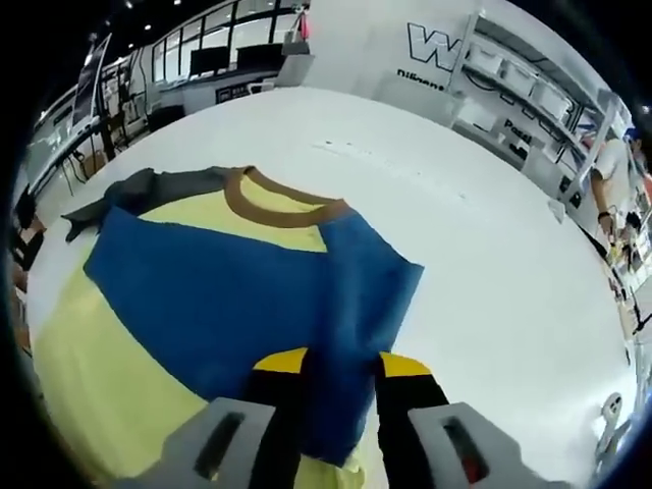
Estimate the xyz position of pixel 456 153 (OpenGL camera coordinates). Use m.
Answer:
(0.306, 0.261, -0.447)

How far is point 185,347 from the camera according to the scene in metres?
0.105

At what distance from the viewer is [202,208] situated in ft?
0.601

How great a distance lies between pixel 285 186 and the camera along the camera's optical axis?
222mm

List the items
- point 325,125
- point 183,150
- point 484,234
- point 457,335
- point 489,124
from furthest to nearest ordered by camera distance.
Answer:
point 489,124 > point 325,125 > point 183,150 > point 484,234 > point 457,335

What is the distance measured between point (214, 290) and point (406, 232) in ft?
0.597

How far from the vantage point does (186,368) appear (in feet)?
0.319

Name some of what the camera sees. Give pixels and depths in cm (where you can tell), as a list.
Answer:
- brown collar (280, 209): 19.7 cm
- grey sleeve (132, 188)
- white table (489, 245): 22.7 cm

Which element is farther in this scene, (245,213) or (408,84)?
(408,84)

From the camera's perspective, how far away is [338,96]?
0.664 metres

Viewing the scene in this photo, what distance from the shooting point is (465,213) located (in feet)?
0.855

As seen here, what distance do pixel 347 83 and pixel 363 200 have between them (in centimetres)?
251.6

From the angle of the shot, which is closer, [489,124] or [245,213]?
[245,213]

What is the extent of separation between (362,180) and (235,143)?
220 mm

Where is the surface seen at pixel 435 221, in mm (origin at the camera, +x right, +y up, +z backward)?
(115, 39, -232)

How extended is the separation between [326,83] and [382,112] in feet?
6.829

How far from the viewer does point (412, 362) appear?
3.60 inches

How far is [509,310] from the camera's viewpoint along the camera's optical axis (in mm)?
168
